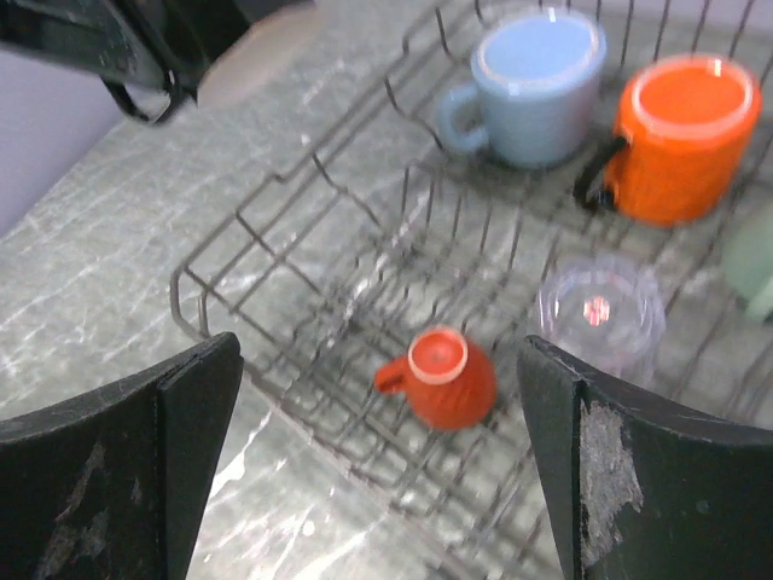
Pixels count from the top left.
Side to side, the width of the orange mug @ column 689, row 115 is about 3.6 in.
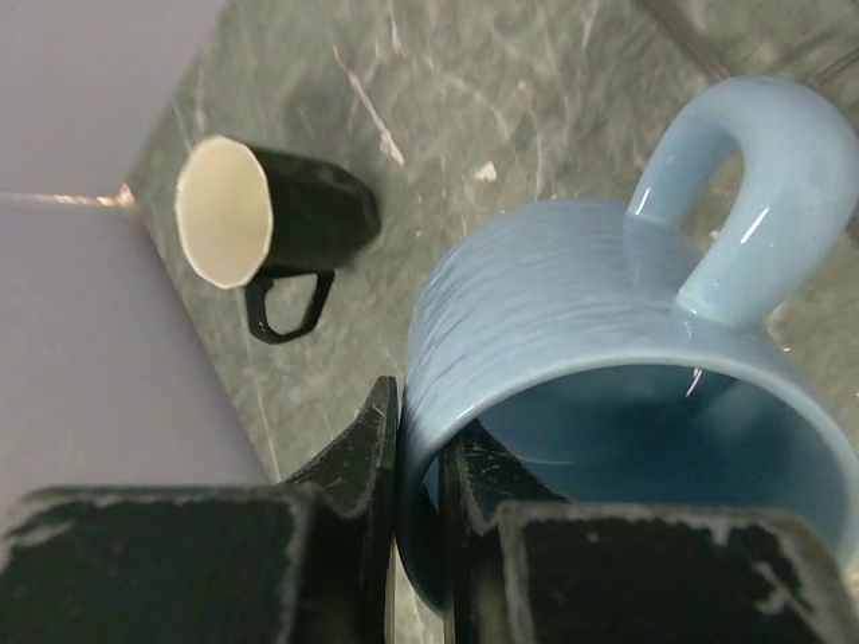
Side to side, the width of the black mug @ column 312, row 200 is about 4.4 in.
